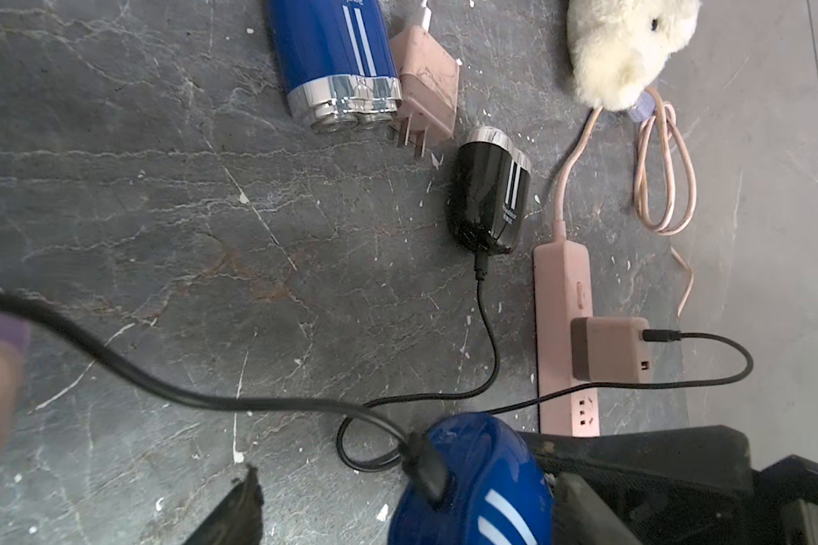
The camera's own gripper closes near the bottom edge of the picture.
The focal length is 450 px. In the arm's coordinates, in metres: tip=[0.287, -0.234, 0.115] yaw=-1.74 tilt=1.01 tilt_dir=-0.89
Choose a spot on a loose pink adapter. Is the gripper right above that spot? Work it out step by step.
Loose pink adapter: pixel (428, 78)
Spot straight below the gripper: (407, 509)
Error right in the image ≈ 0.086 m
Error up in the image ≈ 0.164 m
Image right, in the arm's axes = (cos(yaw), sin(yaw)) = (cos(-1.74), sin(-1.74)) = (-0.168, -0.986)
Image up, in the arm's axes = (-sin(yaw), cos(yaw)) = (0.986, -0.168)
Move = error right × image right + error up × image up = 0.086 × (-0.168, -0.986) + 0.164 × (0.986, -0.168) = (0.147, -0.112) m
Target = tip + move = (0.287, -0.234) + (0.147, -0.112) = (0.434, -0.346) m
Length of the move = √(0.147² + (-0.112)²) = 0.185 m
Lined up (within 0.02 m)? 0.185 ≥ 0.02, so no
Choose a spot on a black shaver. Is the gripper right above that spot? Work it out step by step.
Black shaver: pixel (487, 190)
Spot straight below the gripper: (407, 509)
Error right in the image ≈ 0.138 m
Error up in the image ≈ 0.120 m
Image right, in the arm's axes = (cos(yaw), sin(yaw)) = (cos(-1.74), sin(-1.74)) = (-0.168, -0.986)
Image up, in the arm's axes = (-sin(yaw), cos(yaw)) = (0.986, -0.168)
Move = error right × image right + error up × image up = 0.138 × (-0.168, -0.986) + 0.120 × (0.986, -0.168) = (0.095, -0.156) m
Target = tip + move = (0.287, -0.234) + (0.095, -0.156) = (0.382, -0.390) m
Length of the move = √(0.095² + (-0.156)²) = 0.183 m
Lined up (within 0.02 m)? 0.183 ≥ 0.02, so no
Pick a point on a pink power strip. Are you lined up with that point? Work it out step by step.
Pink power strip: pixel (564, 301)
Spot straight below the gripper: (407, 509)
Error right in the image ≈ 0.240 m
Error up in the image ≈ 0.069 m
Image right, in the arm's axes = (cos(yaw), sin(yaw)) = (cos(-1.74), sin(-1.74)) = (-0.168, -0.986)
Image up, in the arm's axes = (-sin(yaw), cos(yaw)) = (0.986, -0.168)
Move = error right × image right + error up × image up = 0.240 × (-0.168, -0.986) + 0.069 × (0.986, -0.168) = (0.028, -0.248) m
Target = tip + move = (0.287, -0.234) + (0.028, -0.248) = (0.315, -0.482) m
Length of the move = √(0.028² + (-0.248)²) = 0.250 m
Lined up (within 0.02 m)? 0.250 ≥ 0.02, so no
